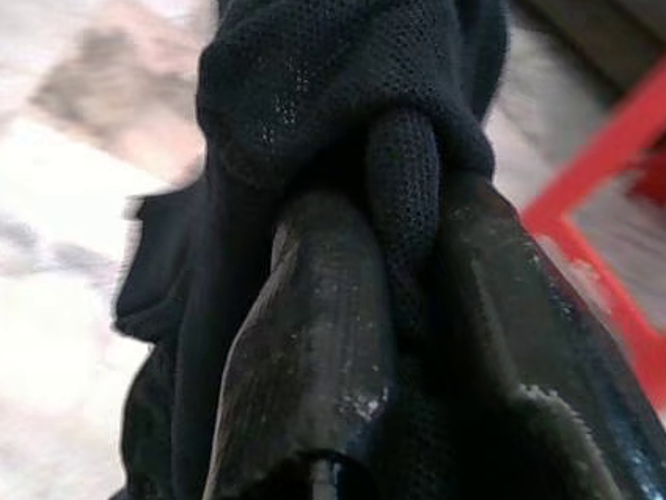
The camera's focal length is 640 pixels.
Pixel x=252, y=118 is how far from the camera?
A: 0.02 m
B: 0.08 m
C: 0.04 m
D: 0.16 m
B: 0.08 m
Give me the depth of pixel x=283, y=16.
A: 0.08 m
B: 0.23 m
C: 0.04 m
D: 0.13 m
A: 0.08 m
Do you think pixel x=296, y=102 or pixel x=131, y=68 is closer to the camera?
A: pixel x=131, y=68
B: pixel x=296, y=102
B: pixel x=296, y=102
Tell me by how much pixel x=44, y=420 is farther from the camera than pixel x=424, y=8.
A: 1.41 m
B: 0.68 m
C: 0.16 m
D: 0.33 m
B: 0.68 m
